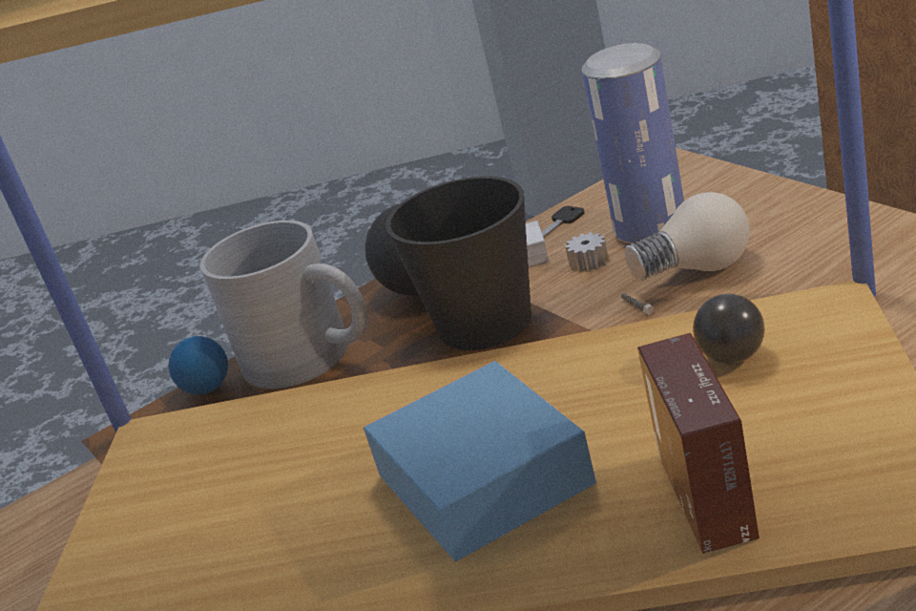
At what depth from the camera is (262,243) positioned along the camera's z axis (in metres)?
0.831

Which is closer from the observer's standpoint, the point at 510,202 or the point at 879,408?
the point at 879,408

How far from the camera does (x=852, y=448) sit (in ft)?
1.960

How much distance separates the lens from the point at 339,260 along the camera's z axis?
119.44 inches

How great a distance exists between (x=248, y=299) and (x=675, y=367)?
31.1cm

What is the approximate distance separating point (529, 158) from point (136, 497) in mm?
2250

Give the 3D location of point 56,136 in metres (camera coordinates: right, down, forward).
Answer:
(-1.139, -0.481, 3.406)

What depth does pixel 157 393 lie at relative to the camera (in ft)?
8.767

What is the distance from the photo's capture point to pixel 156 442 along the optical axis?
29.88 inches

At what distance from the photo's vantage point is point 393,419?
65.3cm

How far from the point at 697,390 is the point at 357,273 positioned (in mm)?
2424

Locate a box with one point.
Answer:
(480, 458)

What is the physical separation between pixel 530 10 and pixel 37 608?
2.307 meters

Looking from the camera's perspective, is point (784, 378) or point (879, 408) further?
point (784, 378)

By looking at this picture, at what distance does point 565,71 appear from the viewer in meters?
2.865

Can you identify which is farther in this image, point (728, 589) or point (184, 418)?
point (184, 418)

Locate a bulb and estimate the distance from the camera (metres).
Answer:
[693, 238], 0.770 metres

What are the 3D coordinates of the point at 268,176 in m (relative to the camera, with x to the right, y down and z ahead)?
(-0.551, -0.376, 3.488)

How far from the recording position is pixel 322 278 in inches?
30.31
